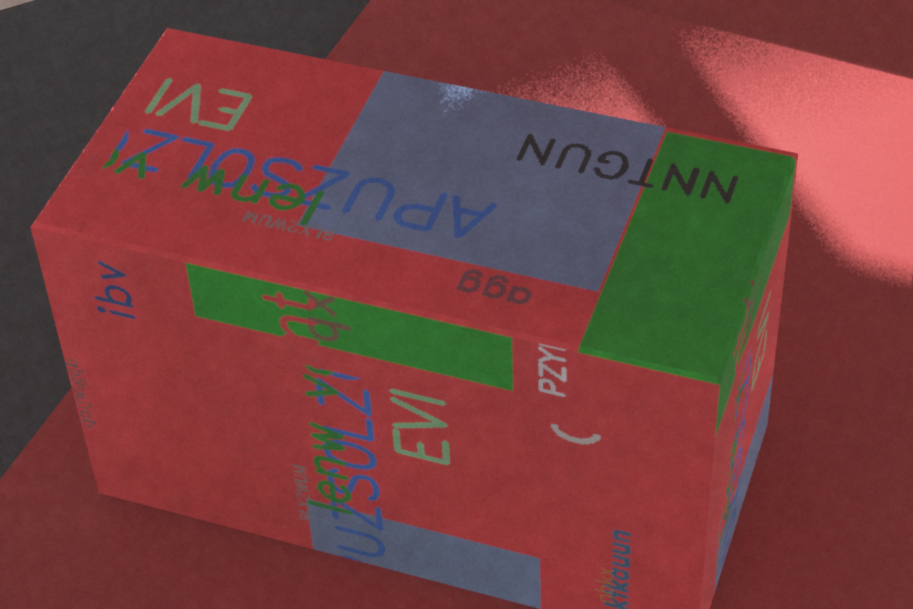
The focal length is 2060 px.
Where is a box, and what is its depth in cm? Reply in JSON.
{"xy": [422, 323], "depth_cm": 35.5}
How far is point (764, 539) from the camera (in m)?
0.416
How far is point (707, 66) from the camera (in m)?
0.517
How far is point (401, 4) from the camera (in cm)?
53.9
